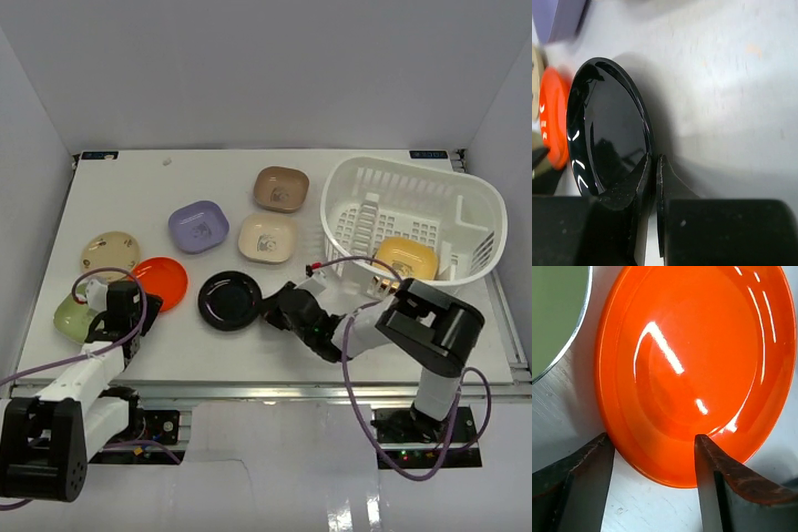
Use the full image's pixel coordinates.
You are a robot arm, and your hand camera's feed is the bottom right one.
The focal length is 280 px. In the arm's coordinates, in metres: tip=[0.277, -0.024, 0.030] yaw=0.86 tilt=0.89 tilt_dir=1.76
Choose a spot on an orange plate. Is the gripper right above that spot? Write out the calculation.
Orange plate: pixel (697, 356)
Spot straight below the gripper: (644, 435)
Offset right in the picture ≈ 0.041 m
Offset up in the picture ≈ 0.041 m
Picture right, in the arm's axes = (cos(yaw), sin(yaw)) = (cos(0.86), sin(0.86)) = (0.652, 0.758)
Picture up, in the arm's axes = (-sin(yaw), cos(yaw)) = (-0.758, 0.652)
Move = offset right × picture right + offset up × picture up = 0.041 × (0.652, 0.758) + 0.041 × (-0.758, 0.652) = (-0.004, 0.058) m
Goal = tip + move = (0.277, -0.024) + (-0.004, 0.058) = (0.273, 0.034) m
Distance to move = √((-0.004)² + 0.058²) = 0.058 m
Lined up (within 0.02 m)? 0.058 ≥ 0.02, so no
